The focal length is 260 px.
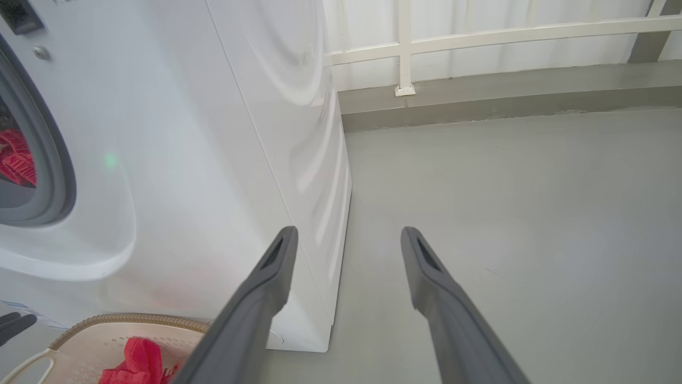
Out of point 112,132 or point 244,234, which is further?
point 244,234

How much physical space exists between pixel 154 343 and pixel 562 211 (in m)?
0.79

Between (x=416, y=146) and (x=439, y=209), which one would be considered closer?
(x=439, y=209)

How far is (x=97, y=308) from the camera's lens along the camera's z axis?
37.2 centimetres

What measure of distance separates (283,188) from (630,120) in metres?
1.04

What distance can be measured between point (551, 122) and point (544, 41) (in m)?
0.36

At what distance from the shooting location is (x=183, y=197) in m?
0.19

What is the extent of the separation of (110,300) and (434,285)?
45.2 cm

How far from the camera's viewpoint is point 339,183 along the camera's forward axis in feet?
1.71

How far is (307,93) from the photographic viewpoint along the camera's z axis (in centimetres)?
34.3

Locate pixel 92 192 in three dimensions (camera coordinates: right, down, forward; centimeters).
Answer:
(-22.6, 0.2, 23.2)

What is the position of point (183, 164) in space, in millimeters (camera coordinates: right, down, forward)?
(-103, -17, 172)

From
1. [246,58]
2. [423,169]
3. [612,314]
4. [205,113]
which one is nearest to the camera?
[205,113]

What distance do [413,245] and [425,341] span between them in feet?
1.29

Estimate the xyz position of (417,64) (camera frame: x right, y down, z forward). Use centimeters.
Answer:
(30.5, -48.9, 101.1)

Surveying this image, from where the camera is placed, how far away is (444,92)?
36.64 inches

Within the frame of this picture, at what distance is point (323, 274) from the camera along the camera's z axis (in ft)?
1.26

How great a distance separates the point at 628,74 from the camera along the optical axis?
0.80 meters

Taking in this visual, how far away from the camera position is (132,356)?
1.162 feet

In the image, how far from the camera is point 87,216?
0.26 meters

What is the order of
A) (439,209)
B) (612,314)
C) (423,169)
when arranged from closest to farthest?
(612,314), (439,209), (423,169)

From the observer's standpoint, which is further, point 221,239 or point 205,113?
point 221,239

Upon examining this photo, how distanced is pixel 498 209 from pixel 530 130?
0.38m
